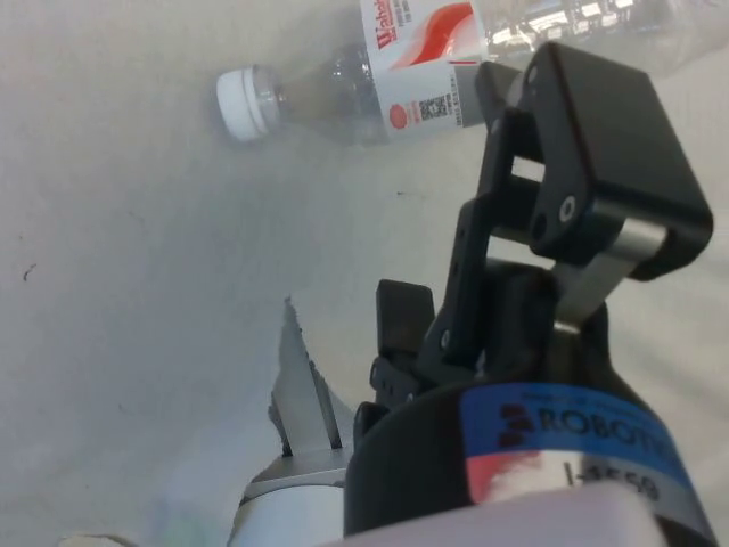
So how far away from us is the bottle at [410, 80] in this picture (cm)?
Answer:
29.3
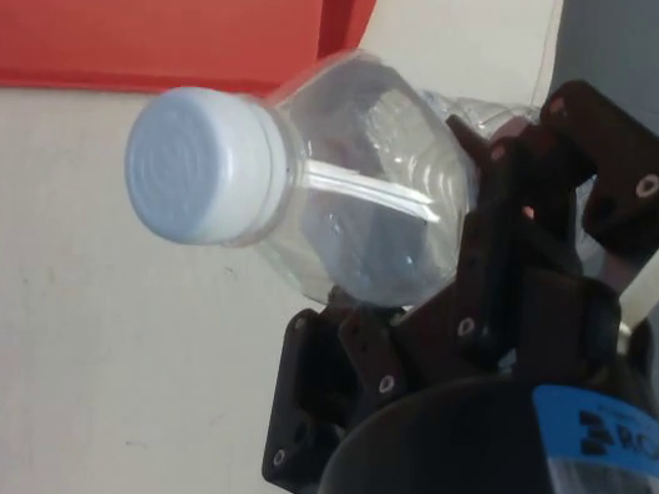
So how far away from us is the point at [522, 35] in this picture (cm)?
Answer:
64.6
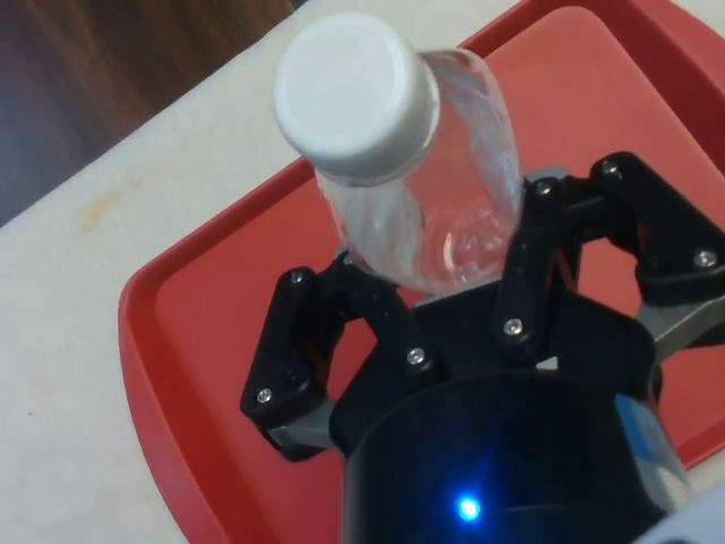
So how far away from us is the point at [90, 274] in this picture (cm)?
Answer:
45.1
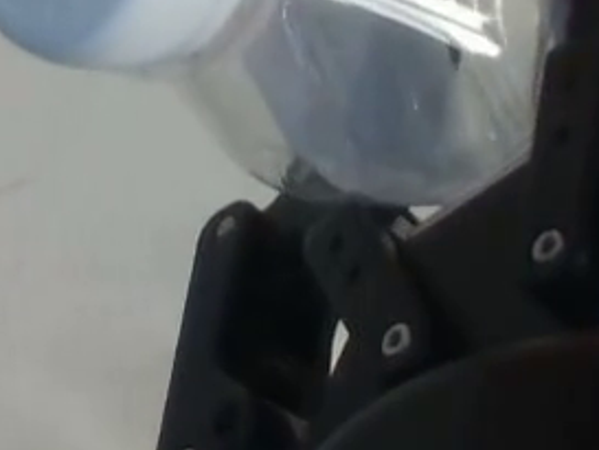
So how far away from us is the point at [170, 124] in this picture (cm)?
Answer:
54.0
